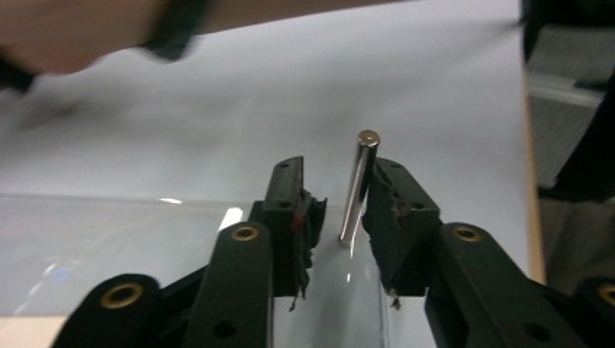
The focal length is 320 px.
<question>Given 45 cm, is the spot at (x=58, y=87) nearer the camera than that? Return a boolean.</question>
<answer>True</answer>
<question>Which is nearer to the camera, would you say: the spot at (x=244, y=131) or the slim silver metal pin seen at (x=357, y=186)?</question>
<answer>The slim silver metal pin seen at (x=357, y=186)</answer>
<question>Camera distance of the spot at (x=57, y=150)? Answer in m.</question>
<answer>About 0.185 m</answer>
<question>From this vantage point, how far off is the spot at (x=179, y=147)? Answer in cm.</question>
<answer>About 18.3 cm</answer>
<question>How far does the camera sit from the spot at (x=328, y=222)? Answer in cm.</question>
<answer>About 15.1 cm</answer>
